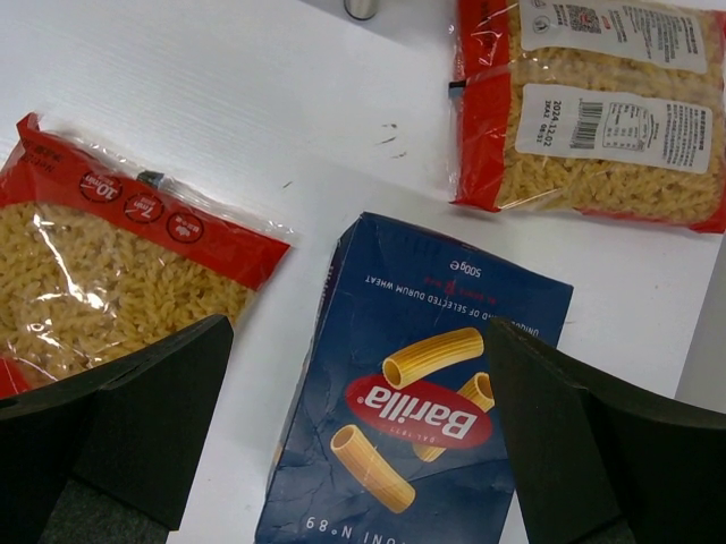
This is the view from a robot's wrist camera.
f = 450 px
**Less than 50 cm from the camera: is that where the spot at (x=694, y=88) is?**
yes

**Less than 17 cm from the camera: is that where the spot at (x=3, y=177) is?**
no

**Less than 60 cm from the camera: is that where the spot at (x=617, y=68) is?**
yes

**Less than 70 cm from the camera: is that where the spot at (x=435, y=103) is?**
yes

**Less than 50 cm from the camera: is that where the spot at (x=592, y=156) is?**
yes

